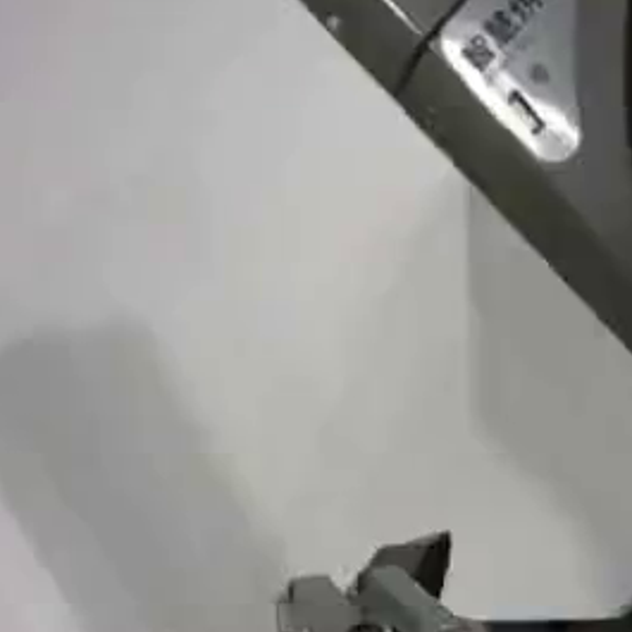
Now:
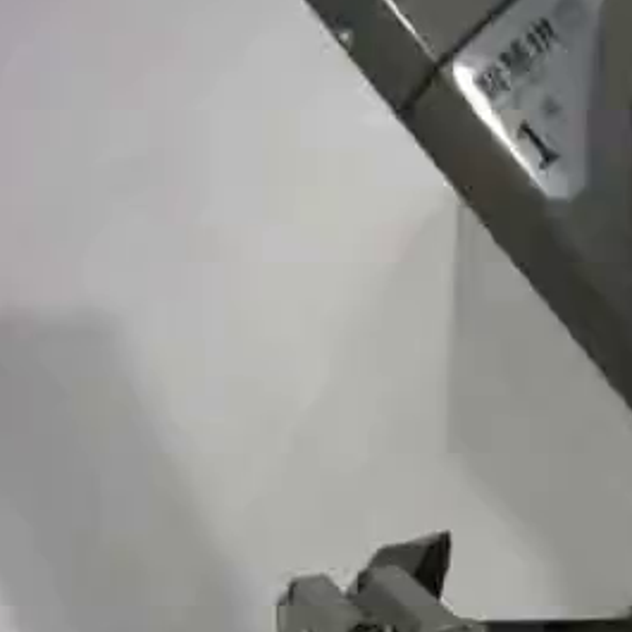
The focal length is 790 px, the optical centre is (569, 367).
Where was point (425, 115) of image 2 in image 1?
[418, 91]
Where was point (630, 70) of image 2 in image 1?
[614, 28]
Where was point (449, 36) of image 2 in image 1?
[434, 12]
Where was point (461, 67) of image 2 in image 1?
[448, 41]
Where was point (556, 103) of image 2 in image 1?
[544, 68]
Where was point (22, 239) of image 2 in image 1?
[47, 257]
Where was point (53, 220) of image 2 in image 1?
[75, 235]
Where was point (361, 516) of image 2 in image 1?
[398, 497]
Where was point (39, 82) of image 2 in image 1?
[47, 101]
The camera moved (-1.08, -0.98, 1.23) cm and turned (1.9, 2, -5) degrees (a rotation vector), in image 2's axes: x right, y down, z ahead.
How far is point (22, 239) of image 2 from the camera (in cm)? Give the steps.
Match in image 1: (47, 257)
Lens distortion: too large to triangulate
Depth ≈ 127.2 cm
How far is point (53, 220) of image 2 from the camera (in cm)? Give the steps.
Match in image 1: (75, 235)
Lens distortion: small
Corrected for the turn = (75, 235) rotated by (-1.9, -2, 5) degrees = (52, 215)
Parallax in y = 215 − 220 = -5 px, too small to triangulate
Depth ≈ 126.9 cm
